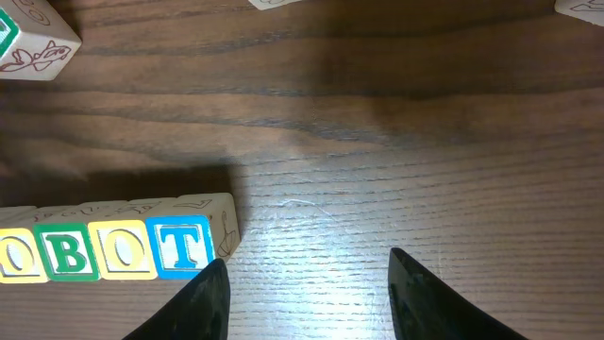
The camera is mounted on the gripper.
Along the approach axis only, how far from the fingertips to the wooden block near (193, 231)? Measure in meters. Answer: 0.035m
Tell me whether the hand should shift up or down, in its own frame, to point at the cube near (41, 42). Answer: up
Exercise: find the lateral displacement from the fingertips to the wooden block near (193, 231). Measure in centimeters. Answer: 4.5cm left
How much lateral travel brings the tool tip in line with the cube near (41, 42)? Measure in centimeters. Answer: 11.3cm left
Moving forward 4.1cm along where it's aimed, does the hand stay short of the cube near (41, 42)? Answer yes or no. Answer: yes
